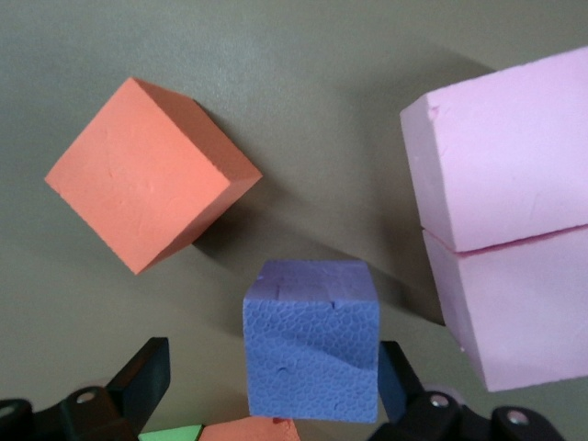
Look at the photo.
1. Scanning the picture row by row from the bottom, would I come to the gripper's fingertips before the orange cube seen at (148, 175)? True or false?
True.
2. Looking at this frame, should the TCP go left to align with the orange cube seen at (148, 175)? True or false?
True.
